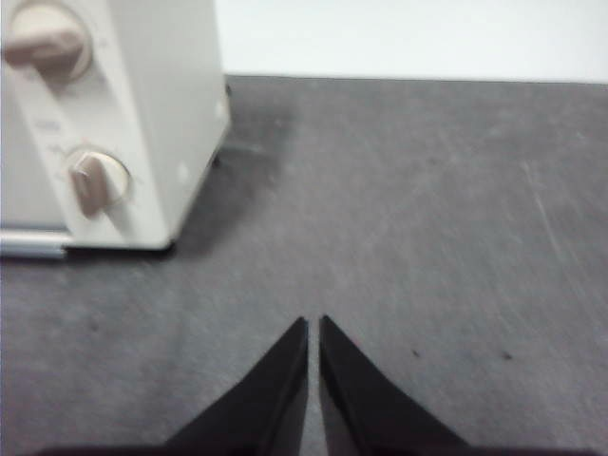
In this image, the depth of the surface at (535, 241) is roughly 33.9 cm.
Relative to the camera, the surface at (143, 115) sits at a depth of 23.4 cm.
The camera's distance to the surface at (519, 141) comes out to 49.2 cm.
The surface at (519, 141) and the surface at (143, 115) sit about 41.9 cm from each other.
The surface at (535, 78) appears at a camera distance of 68.1 cm.
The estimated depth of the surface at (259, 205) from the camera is 37.6 cm.
